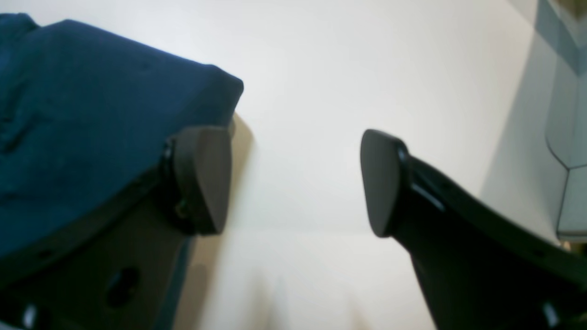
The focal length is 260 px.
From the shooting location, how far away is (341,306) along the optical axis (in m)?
0.219

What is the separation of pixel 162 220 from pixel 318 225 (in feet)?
0.551

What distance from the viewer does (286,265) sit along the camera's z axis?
212 millimetres

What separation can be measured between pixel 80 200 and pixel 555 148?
0.526 metres

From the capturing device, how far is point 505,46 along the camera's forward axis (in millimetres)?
357

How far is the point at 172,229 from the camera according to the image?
8.0 centimetres

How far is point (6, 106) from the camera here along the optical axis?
13.7 cm

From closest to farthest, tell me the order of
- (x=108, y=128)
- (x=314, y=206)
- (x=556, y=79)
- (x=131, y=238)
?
(x=131, y=238) < (x=108, y=128) < (x=314, y=206) < (x=556, y=79)

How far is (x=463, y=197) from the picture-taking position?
2.50 inches

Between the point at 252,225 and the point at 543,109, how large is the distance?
1.422 feet

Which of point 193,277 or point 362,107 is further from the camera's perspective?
point 362,107

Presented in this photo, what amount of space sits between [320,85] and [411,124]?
112 millimetres

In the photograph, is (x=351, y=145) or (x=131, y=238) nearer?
(x=131, y=238)

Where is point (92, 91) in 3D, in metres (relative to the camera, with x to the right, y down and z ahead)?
(-0.117, -0.043, 0.148)

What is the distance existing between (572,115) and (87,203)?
0.590 meters

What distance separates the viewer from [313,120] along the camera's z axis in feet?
0.803

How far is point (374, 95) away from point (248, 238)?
0.632 feet

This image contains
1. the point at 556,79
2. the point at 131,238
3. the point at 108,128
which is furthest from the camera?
the point at 556,79

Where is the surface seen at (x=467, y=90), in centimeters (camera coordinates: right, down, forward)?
(21.8, -9.4, 31.6)

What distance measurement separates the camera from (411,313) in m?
0.236

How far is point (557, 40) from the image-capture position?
400mm

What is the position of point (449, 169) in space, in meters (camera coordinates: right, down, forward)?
(0.175, 0.005, 0.284)

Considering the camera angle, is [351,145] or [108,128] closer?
[108,128]
